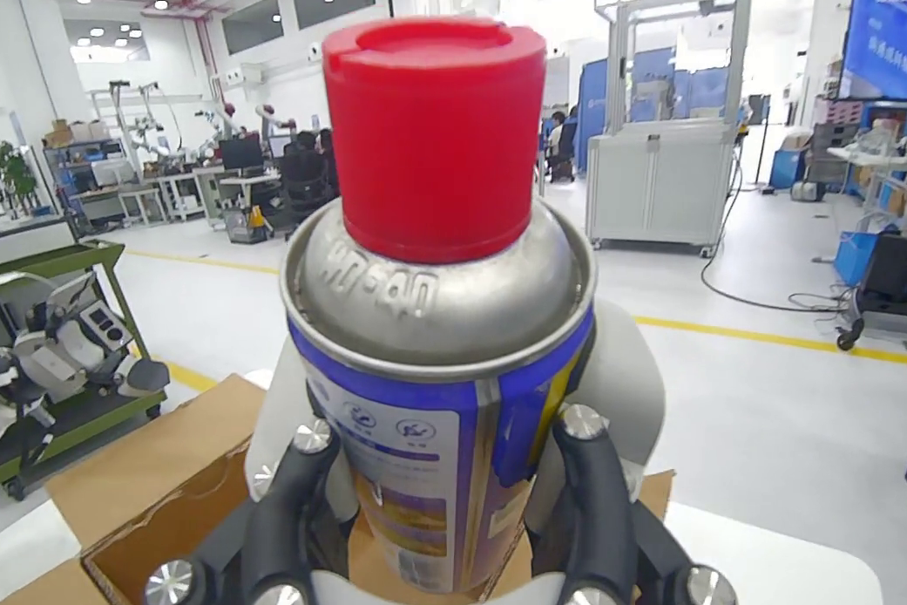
Question: Judging by the image, how wide do you think the red cap at [432, 151] is? A rough figure will do. Write numbers in words.
Answer: thirty-two millimetres

Question: What's the camera's distance to the red cap at [432, 151]? A rough figure will do. Write numbers in words.
Answer: sixty millimetres

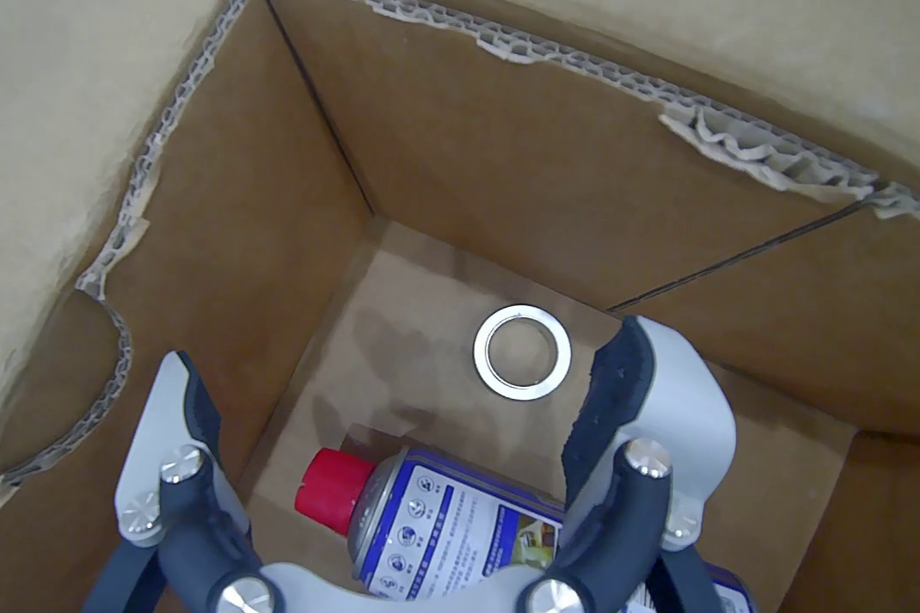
Question: What's the camera's distance to the spray can at [432, 522]? A rough figure will do. Write numbers in words.
Answer: one hundred fifty-nine millimetres

